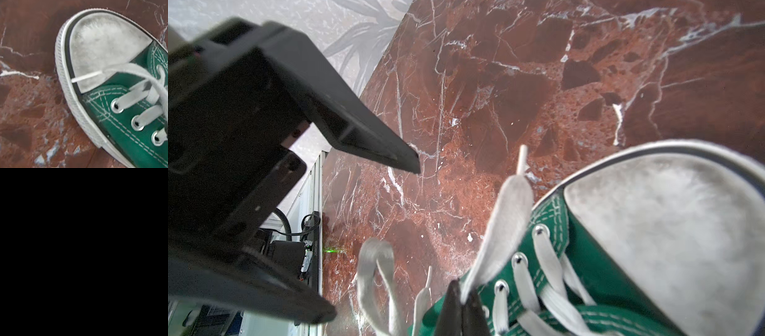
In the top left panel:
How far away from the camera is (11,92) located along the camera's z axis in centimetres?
20.8

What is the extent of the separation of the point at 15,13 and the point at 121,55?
10.4 cm

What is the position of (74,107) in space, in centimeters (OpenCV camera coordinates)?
(-0.5, 1.6, 18.3)

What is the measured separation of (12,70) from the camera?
0.698 feet

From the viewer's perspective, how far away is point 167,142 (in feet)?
0.536

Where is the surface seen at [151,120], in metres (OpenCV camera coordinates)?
(0.047, 0.025, 0.162)

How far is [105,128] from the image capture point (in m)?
0.170

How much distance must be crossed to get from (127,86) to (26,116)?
0.080m

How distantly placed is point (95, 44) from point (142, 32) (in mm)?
44

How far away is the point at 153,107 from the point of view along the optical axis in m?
0.164

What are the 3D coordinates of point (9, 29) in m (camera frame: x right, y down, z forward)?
(-0.057, -0.043, 0.222)

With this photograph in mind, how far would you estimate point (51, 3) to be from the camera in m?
0.230

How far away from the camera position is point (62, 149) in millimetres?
198

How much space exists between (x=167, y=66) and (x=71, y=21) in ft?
0.270

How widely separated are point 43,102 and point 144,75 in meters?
0.083

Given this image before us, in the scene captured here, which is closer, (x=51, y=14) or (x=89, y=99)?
(x=89, y=99)

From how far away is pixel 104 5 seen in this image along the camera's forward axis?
0.233 m

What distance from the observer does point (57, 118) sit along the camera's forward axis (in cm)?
20.3

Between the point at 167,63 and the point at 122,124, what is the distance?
6.2 centimetres
